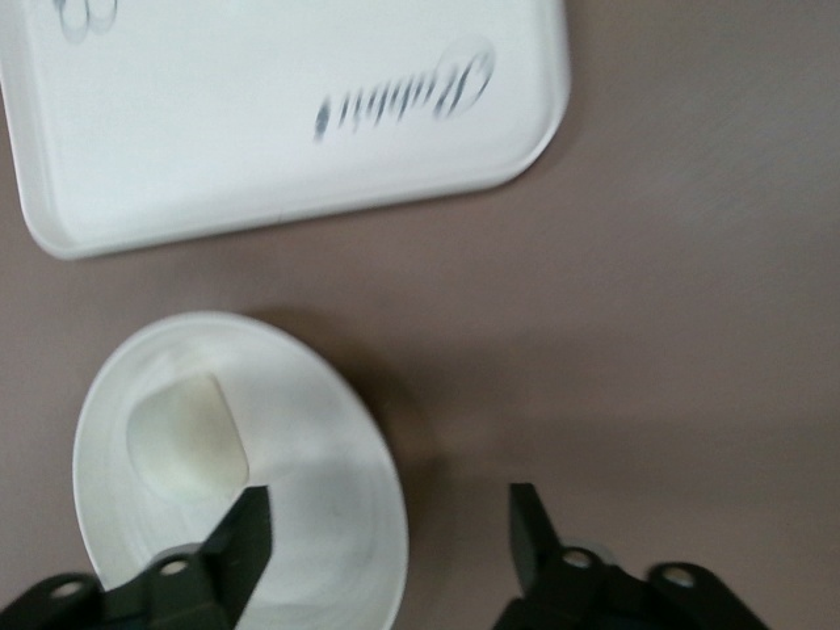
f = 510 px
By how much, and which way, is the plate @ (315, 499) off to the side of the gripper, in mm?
40mm left
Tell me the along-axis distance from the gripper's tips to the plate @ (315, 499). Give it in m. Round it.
Approx. 0.08m
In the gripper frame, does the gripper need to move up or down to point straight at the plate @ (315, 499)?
Down
